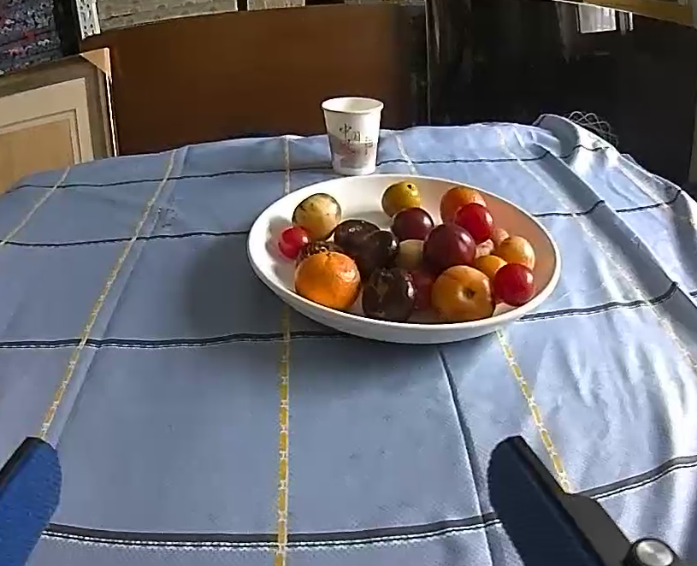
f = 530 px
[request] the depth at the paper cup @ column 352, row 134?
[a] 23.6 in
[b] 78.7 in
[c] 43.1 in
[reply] a
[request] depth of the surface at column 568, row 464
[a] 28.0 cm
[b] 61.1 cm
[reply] a
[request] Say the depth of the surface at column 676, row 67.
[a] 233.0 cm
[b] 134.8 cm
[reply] b
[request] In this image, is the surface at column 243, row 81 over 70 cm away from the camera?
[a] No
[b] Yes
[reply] b
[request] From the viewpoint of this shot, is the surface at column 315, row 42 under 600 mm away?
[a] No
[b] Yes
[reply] a
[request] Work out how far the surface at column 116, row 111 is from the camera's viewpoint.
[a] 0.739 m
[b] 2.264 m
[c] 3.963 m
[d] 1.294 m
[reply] d
